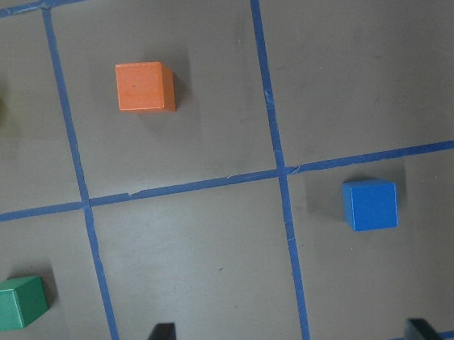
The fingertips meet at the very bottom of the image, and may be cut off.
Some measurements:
Is the green cube within a radius of 80 cm around the gripper fingertips? Answer yes or no. -> yes
